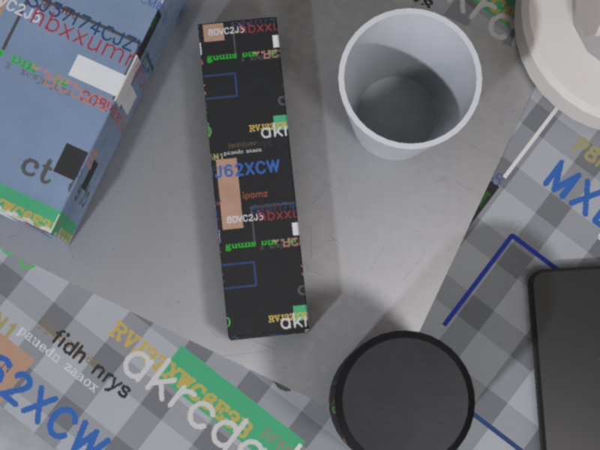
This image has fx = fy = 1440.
Query: Is the box at column 253, row 178 out past 40 cm from the camera? Write 1 for yes and 0 for no.
Result: 1
Query: Tell me the distance from the viewpoint to the can at column 402, row 394. Answer in cm. Reply in plain English.
Result: The distance from the camera to the can at column 402, row 394 is 75.5 cm.
Query: Work out how far the can at column 402, row 394 is from the box at column 253, row 178. Answer in cm. Reply in plain English.
Result: The distance from the can at column 402, row 394 to the box at column 253, row 178 is 16.5 cm.
Query: the depth at the cup at column 409, row 82? Answer in cm. Reply in plain English.
Result: Looking through the camera, the cup at column 409, row 82 is about 88.4 cm away.
Query: Find the distance between point column 369, row 406 and the camera. Answer in cm. Reply in plain English.
Result: The range from the camera to point column 369, row 406 is 75.4 cm.
Query: depth from camera for point column 583, row 84
Answer in cm. Reply in plain English.
Result: In camera coordinates, point column 583, row 84 has a depth of 85.3 cm.
